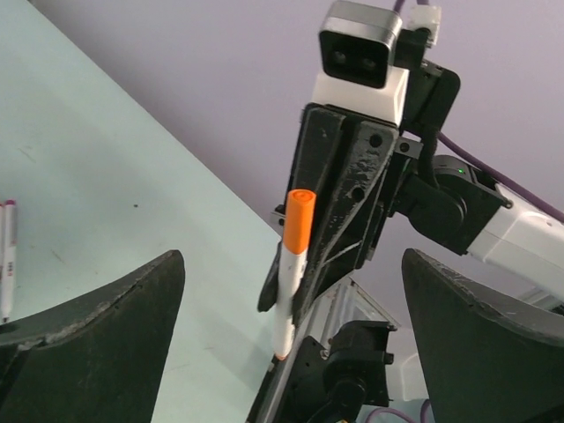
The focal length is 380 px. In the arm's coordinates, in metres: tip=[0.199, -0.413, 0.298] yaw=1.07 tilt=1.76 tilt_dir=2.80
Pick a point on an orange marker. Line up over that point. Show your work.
Orange marker: pixel (300, 198)
Going straight down, the gripper lands: below the picture
Error right in the picture ≈ -0.001 m
Error up in the picture ≈ 0.031 m
Picture right, in the arm's axes = (cos(yaw), sin(yaw)) = (cos(1.07), sin(1.07)) = (0.480, 0.877)
Picture up, in the arm's axes = (-sin(yaw), cos(yaw)) = (-0.877, 0.480)
Move = error right × picture right + error up × picture up = -0.001 × (0.480, 0.877) + 0.031 × (-0.877, 0.480) = (-0.028, 0.014) m
New position = tip + move = (0.199, -0.413) + (-0.028, 0.014) = (0.171, -0.399) m
Length of the move = √((-0.028)² + 0.014²) = 0.031 m
Lined up already (within 0.02 m)? 0.031 ≥ 0.02, so no
